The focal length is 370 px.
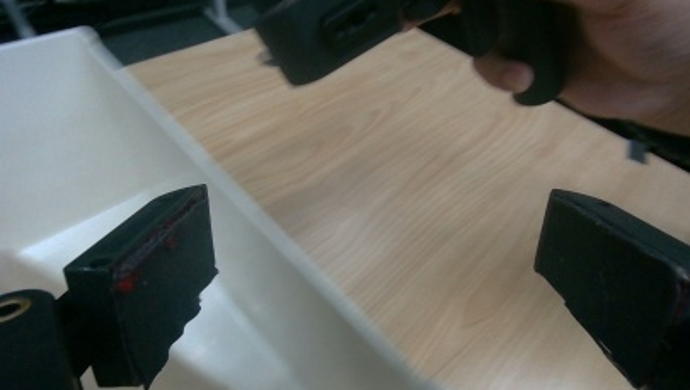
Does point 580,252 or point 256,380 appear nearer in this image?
point 580,252

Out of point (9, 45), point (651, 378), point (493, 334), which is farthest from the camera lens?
point (493, 334)

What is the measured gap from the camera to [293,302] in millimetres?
178

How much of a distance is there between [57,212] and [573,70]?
0.356 meters

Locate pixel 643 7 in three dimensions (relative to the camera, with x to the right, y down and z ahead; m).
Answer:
(0.111, -0.070, 0.138)

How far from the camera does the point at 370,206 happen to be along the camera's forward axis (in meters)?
0.353

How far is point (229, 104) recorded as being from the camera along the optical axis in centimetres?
42.8

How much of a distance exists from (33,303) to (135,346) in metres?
0.017

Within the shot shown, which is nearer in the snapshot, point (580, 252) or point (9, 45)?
point (580, 252)

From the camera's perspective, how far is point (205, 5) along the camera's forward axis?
1843mm

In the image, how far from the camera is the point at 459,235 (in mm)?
342

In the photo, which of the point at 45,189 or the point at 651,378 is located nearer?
the point at 651,378

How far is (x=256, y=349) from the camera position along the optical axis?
0.826 ft

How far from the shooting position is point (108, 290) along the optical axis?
0.058 meters

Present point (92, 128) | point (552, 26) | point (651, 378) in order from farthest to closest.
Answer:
point (92, 128) > point (552, 26) > point (651, 378)

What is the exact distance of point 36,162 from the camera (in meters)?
0.247

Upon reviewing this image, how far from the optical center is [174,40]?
65.69 inches

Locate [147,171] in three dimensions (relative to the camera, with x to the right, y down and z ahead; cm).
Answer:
(-14.8, -1.8, 27.4)

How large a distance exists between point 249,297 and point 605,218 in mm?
206

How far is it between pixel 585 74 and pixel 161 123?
216 millimetres

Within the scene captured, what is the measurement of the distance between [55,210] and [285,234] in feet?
0.577

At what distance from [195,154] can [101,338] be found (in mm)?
134

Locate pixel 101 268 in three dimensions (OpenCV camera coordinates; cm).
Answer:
(-3.9, 1.2, 5.8)
